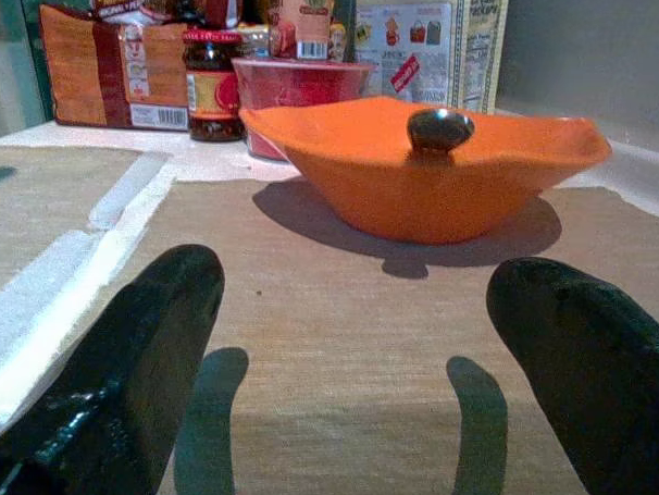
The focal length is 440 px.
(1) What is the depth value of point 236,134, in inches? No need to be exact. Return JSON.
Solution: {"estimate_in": 19}
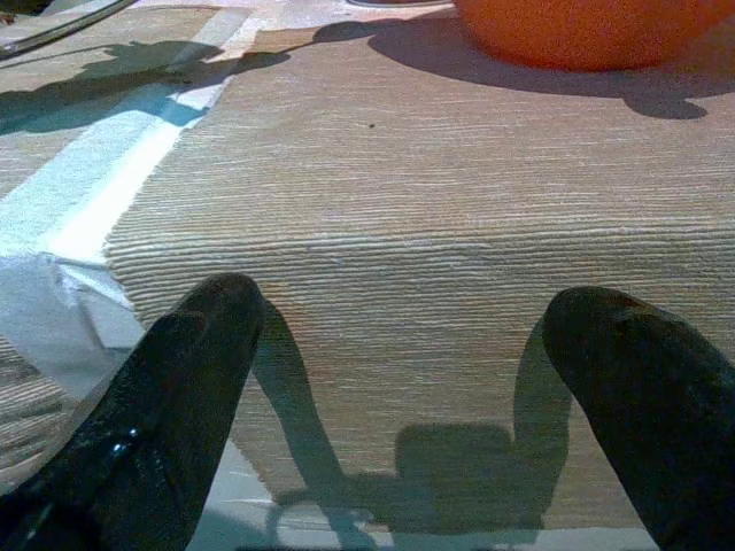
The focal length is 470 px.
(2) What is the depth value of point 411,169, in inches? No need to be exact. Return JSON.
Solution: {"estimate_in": 5}
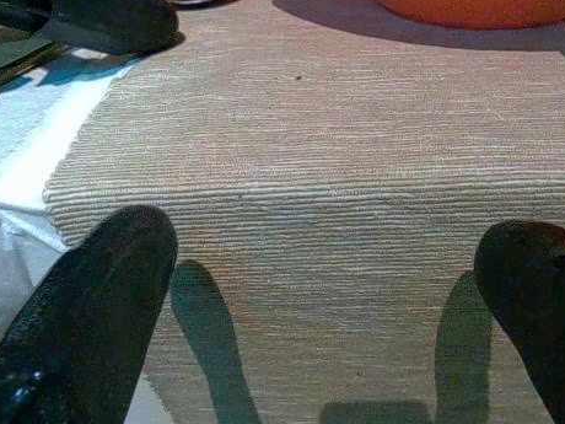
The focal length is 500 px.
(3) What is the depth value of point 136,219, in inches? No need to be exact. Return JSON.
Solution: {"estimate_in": 4}
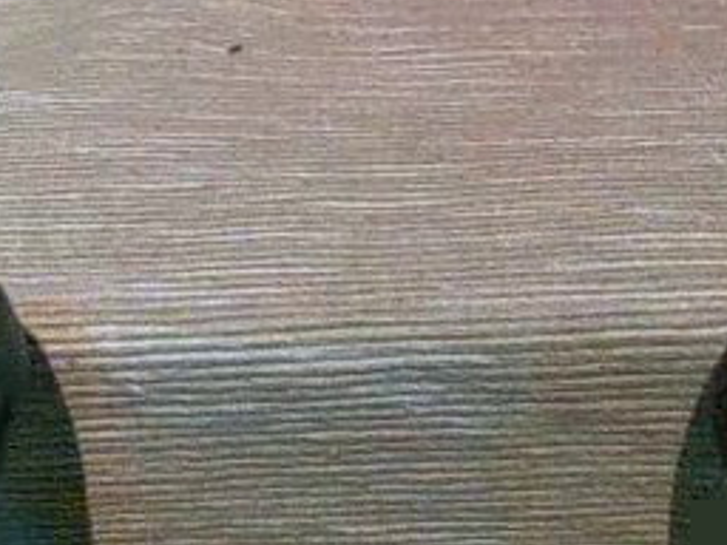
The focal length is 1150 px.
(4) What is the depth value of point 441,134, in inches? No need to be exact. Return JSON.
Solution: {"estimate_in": 6}
